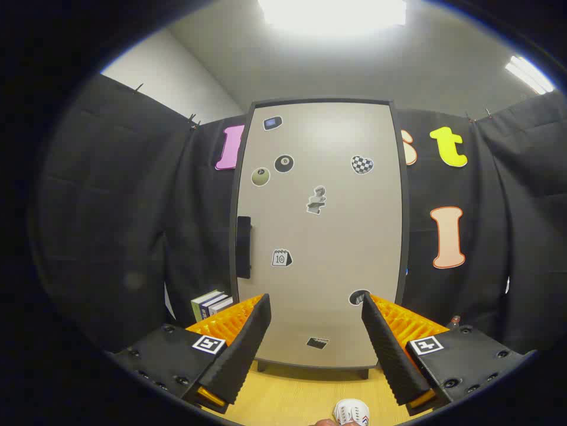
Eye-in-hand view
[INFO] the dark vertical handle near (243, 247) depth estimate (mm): 402
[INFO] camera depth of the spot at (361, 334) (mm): 337
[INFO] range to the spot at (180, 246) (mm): 1035
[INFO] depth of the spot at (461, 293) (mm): 508
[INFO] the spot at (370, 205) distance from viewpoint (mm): 357
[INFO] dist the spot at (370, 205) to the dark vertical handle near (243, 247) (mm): 280
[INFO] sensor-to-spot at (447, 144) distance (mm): 645
